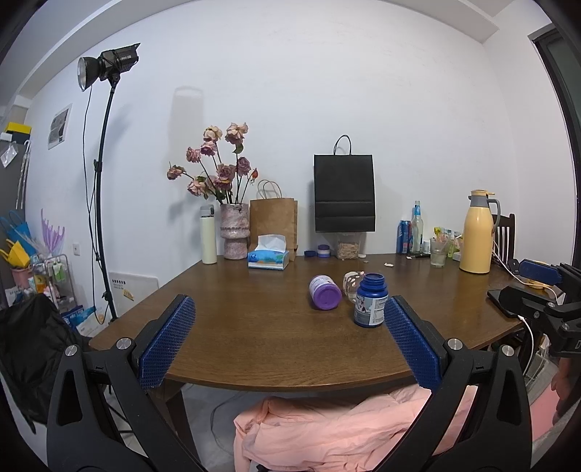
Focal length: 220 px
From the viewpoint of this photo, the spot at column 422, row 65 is 90.9 cm away.
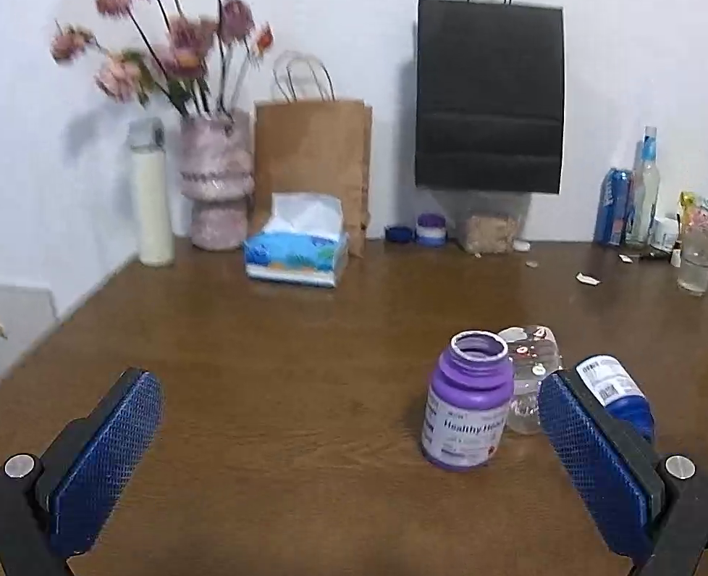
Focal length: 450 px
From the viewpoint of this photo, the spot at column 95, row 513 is 7.1 cm away.
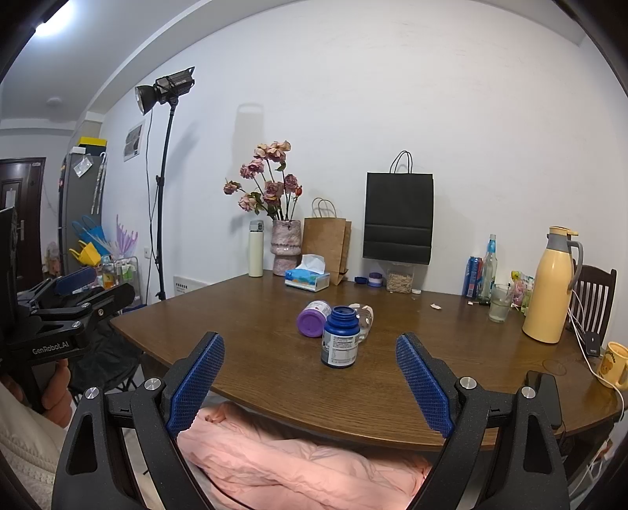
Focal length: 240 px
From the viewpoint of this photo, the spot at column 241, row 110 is 111.2 cm away.
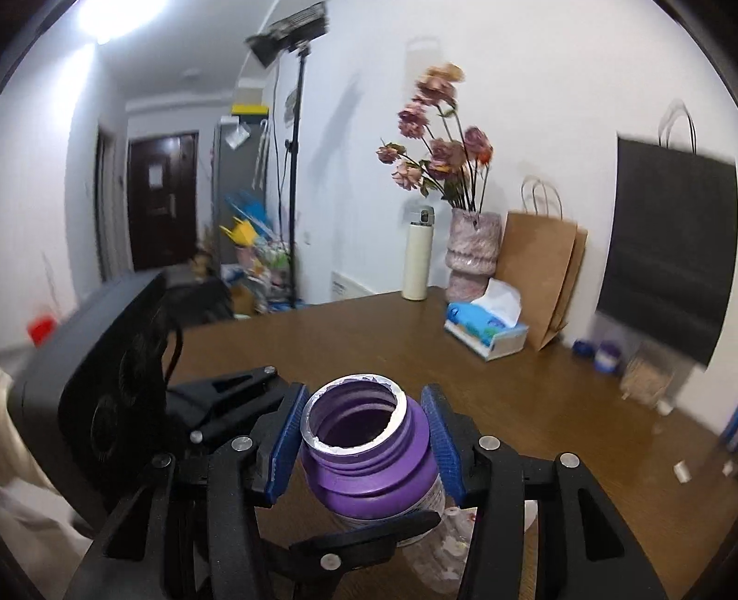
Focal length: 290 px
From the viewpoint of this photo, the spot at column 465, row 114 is 65.8 cm away.
